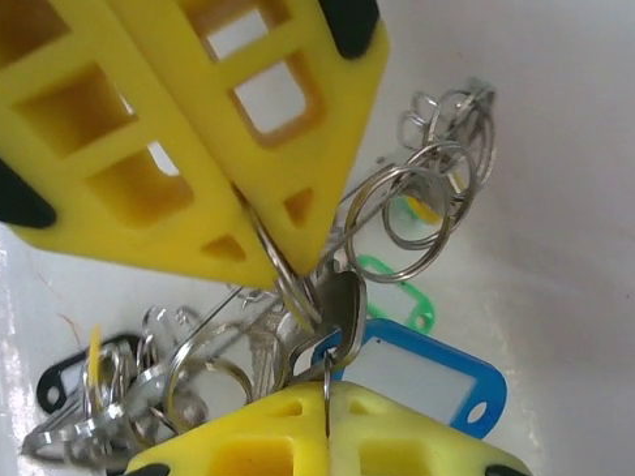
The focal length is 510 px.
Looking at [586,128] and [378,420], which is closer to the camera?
[378,420]

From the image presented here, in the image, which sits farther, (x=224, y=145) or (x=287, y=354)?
(x=287, y=354)

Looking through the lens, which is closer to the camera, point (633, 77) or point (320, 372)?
point (320, 372)

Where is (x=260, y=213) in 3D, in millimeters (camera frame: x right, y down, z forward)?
(-8, -3, 70)

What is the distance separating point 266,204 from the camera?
69 millimetres

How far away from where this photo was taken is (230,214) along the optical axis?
0.07m

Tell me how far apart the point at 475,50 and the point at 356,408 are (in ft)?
0.80

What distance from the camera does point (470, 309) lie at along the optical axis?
241 mm

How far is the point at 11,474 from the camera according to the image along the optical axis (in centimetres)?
19.6

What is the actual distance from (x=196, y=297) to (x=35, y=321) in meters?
0.07

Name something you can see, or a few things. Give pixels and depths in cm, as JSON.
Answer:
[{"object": "green tag", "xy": [399, 287], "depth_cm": 23.8}]

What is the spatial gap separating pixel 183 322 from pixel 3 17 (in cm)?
17.3

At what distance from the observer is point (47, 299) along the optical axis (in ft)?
0.69

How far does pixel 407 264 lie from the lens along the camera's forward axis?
240mm

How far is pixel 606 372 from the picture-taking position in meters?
0.24

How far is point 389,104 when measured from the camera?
25.8 centimetres

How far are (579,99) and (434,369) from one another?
0.23 m

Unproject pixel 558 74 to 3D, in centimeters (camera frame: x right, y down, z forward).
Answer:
(13.4, -9.0, 27.9)
